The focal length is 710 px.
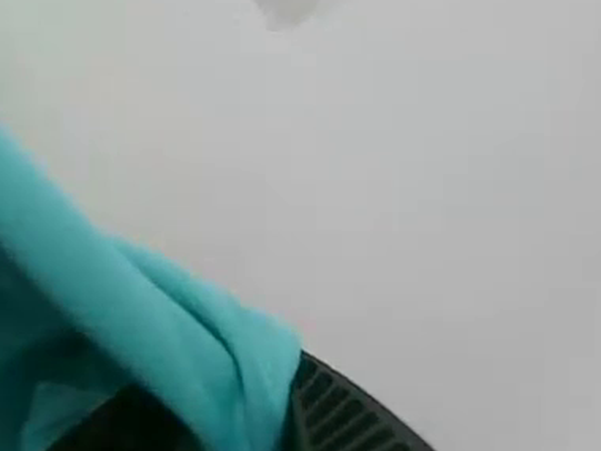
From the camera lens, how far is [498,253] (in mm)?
541

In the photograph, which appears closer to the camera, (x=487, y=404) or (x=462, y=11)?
(x=462, y=11)

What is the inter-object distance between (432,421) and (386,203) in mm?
199

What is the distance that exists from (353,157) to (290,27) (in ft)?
0.342

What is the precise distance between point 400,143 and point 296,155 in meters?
0.079

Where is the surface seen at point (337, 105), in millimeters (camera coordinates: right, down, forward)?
(27, -88, 521)

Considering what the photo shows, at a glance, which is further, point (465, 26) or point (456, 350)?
point (456, 350)

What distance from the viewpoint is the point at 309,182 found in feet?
1.788

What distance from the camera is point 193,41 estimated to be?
1.700ft

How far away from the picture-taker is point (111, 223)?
1.900ft

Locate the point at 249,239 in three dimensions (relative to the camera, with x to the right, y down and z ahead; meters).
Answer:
(-0.041, 0.011, 0.574)

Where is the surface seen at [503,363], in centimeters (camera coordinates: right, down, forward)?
(16.4, 11.1, 57.4)

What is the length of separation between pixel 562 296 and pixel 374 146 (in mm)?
186

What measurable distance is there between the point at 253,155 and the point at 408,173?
11.9cm

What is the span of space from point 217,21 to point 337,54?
0.089m

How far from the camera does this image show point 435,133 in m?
0.518

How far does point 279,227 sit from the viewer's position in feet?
1.846

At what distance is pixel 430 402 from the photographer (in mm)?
596

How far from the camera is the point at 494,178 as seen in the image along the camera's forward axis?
52.2 centimetres

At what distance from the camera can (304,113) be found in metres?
0.527
